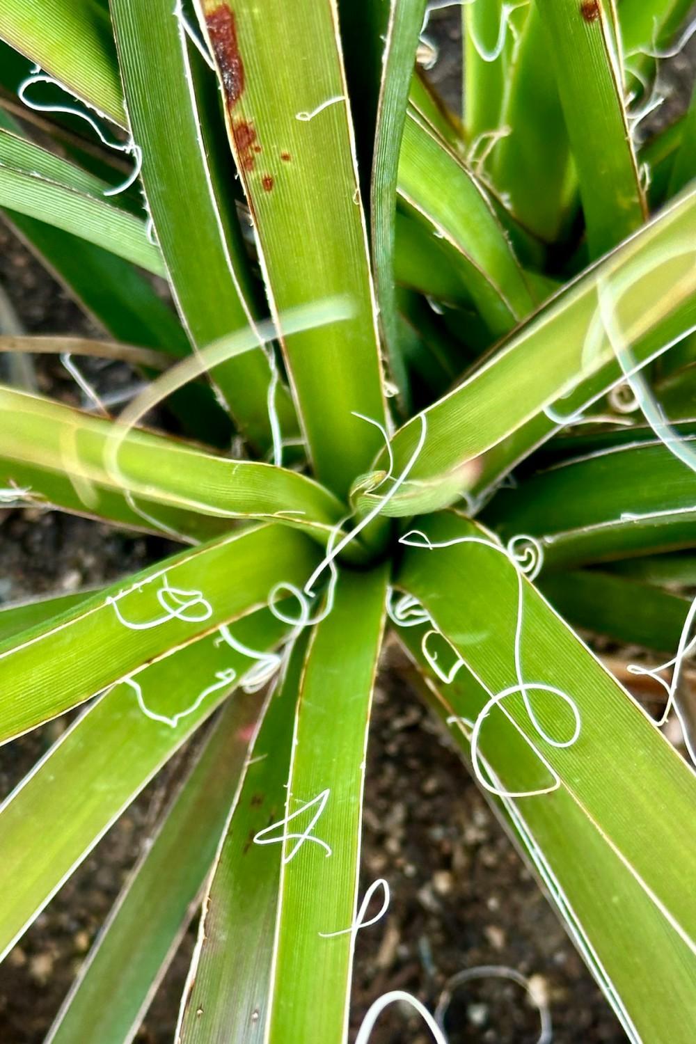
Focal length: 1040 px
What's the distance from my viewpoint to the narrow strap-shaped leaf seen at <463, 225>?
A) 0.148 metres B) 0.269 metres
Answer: B
